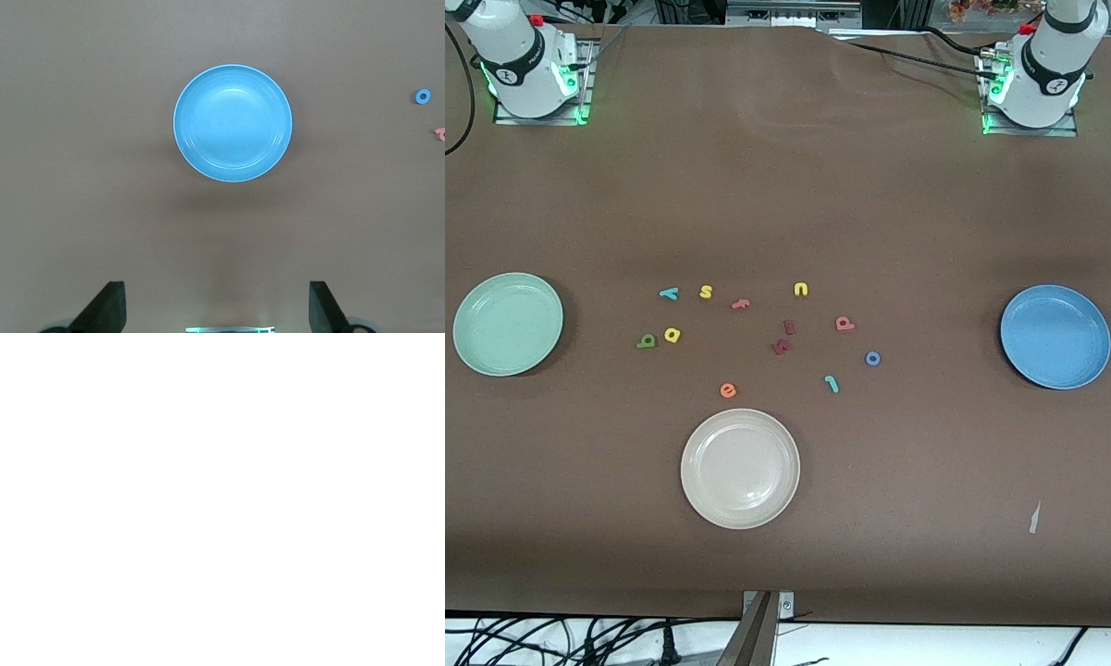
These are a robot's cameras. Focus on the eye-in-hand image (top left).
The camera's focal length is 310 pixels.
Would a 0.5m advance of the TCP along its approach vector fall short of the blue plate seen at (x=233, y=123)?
No
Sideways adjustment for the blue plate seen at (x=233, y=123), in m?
Right: 0.002m
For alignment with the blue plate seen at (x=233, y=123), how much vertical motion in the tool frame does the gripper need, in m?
Up: 0.109m
